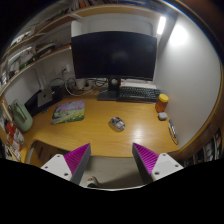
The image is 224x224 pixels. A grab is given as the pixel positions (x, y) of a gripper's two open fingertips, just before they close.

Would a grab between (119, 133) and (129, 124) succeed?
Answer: No

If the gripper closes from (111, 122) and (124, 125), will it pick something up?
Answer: No

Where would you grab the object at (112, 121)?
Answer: [[114, 129], [125, 122]]

